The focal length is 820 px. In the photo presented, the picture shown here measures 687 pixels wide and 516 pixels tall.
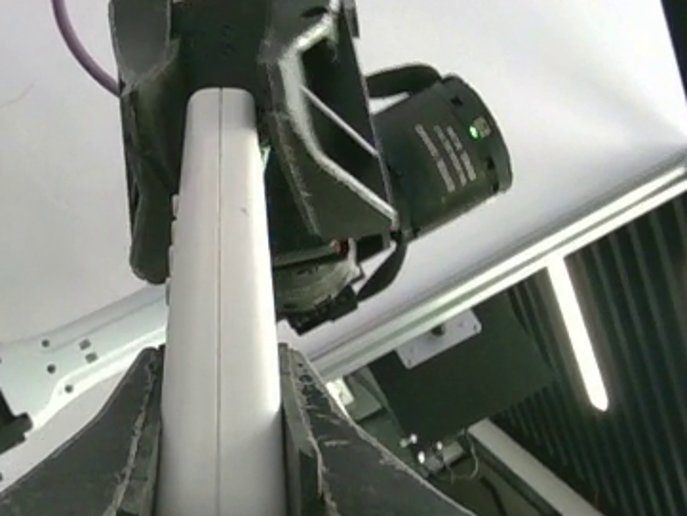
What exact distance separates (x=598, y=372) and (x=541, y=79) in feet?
12.089

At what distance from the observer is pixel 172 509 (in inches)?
3.70

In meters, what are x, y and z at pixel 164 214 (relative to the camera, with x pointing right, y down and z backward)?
(-0.045, -0.011, -0.203)

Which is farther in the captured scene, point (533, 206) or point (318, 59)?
point (533, 206)

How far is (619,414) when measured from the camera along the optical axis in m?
4.369

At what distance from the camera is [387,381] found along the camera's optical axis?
44.00 inches

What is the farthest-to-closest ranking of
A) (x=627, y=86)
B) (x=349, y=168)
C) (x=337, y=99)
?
(x=627, y=86), (x=337, y=99), (x=349, y=168)

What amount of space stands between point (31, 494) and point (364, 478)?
34 mm

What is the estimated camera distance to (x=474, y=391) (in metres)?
1.123

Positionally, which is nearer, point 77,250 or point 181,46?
point 181,46

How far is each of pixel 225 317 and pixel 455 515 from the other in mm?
52

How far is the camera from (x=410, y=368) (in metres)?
1.123

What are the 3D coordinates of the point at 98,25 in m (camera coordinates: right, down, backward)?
(-0.237, -0.224, -0.765)

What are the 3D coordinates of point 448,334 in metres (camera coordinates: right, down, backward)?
(0.137, 0.103, -1.136)

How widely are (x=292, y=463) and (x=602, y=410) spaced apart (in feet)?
15.401

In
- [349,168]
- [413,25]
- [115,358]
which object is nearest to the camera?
[349,168]

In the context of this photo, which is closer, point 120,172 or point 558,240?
point 120,172

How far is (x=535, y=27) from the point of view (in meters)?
0.928

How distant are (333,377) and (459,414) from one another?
0.803 ft

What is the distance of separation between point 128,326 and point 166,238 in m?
0.370

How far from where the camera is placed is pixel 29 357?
1.705ft

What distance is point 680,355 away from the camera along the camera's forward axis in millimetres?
3687

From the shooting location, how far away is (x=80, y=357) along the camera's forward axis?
541 millimetres
